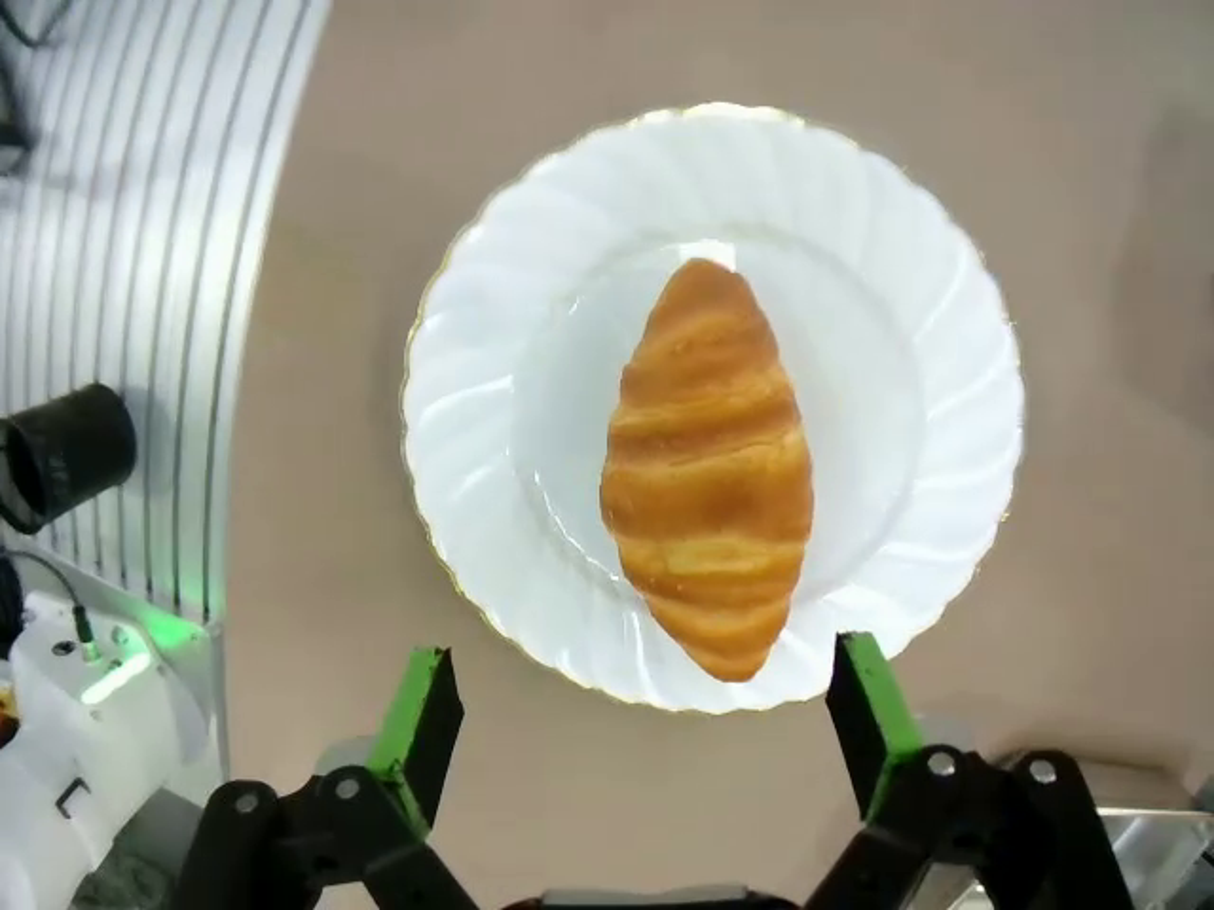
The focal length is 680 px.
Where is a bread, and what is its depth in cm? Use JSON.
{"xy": [706, 493], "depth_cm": 19.8}
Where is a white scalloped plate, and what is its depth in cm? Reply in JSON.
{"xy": [879, 298], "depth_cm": 21.6}
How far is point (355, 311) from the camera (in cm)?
23.9
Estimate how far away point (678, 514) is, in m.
0.201
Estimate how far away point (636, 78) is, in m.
0.205
